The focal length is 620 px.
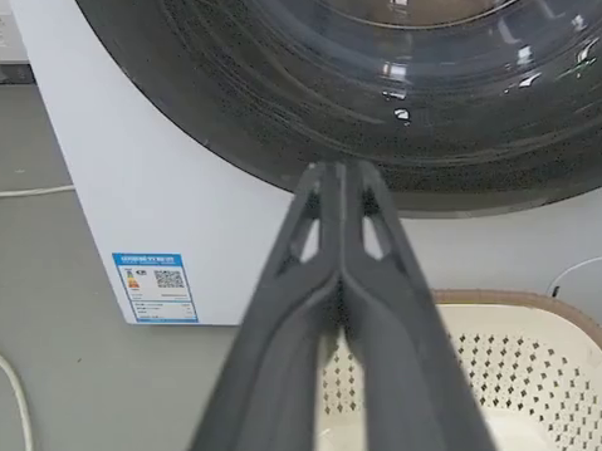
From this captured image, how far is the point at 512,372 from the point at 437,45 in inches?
12.42

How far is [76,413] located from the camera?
2.203 ft

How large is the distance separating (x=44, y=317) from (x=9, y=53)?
583mm

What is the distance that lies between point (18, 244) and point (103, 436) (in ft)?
1.09

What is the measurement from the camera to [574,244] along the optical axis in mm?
559

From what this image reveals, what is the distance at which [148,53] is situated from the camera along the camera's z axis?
425 millimetres

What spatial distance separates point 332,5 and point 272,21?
5.2 centimetres

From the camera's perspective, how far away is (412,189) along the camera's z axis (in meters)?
0.47

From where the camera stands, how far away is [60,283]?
79.8cm

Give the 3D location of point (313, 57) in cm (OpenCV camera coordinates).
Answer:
(0.9, -12.6, 45.2)

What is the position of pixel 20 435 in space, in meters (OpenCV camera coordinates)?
(-0.278, 0.207, 0.661)

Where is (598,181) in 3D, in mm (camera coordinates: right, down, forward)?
(224, -31, 444)

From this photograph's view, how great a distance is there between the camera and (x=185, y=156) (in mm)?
527

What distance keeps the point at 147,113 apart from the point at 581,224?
390 mm

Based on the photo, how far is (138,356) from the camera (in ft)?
2.34

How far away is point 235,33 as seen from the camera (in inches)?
16.76

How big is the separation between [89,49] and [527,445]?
0.52 m

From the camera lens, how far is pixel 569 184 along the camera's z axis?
17.69 inches
